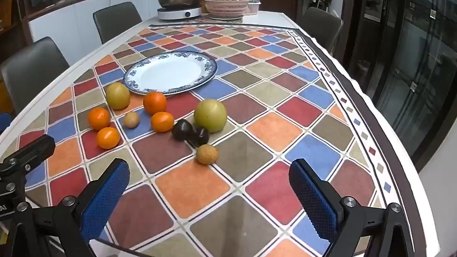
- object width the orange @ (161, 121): 0.034 metres
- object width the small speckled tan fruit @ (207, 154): 0.027 metres
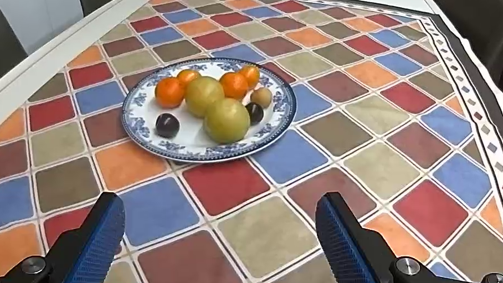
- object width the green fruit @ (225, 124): 0.049 metres
